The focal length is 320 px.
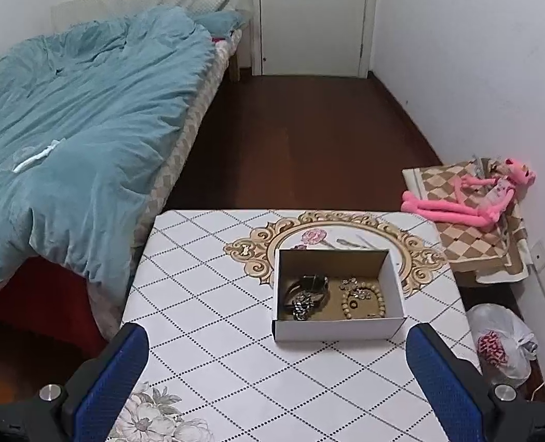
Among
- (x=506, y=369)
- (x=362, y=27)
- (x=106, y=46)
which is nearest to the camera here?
(x=506, y=369)

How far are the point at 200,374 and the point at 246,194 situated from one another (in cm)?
104.0

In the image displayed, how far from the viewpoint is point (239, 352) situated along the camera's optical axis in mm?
440

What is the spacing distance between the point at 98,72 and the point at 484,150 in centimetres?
165.3

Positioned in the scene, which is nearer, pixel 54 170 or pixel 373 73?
pixel 54 170

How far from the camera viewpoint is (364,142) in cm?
171.4

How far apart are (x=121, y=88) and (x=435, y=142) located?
4.841 feet

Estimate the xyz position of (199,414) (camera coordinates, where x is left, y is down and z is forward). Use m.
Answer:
(0.101, 0.264, 0.371)

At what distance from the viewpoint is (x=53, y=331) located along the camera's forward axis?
62.8 cm

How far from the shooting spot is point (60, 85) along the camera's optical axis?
3.615 feet

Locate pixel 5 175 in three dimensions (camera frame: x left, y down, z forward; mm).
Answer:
(556, -102, 488)

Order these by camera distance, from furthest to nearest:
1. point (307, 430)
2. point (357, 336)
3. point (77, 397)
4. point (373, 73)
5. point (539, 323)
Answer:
1. point (373, 73)
2. point (539, 323)
3. point (357, 336)
4. point (307, 430)
5. point (77, 397)

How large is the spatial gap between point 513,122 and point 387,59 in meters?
1.40

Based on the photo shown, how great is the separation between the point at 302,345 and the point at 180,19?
1665 millimetres

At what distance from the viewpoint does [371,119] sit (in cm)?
192.0

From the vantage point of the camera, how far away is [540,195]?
0.76 meters

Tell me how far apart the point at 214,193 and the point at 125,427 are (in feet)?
3.72

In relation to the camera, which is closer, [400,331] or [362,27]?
[400,331]

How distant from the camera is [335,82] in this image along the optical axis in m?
2.36

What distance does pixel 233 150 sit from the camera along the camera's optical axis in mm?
1652

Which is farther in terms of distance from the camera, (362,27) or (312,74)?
(312,74)

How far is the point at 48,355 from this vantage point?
2.778ft

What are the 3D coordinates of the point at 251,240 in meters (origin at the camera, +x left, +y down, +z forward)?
(0.038, 0.036, 0.594)
